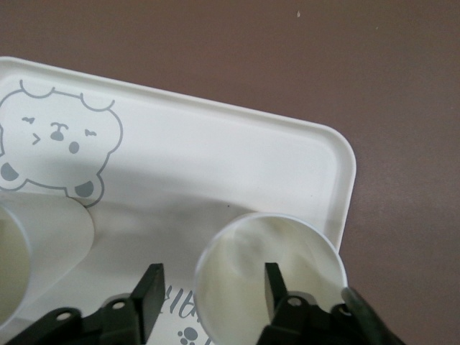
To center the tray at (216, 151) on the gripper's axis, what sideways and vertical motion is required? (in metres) Left: 0.001 metres; up: 0.070 metres.
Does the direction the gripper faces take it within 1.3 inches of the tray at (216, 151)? No.
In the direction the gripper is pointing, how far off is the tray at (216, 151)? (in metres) ~0.068 metres.
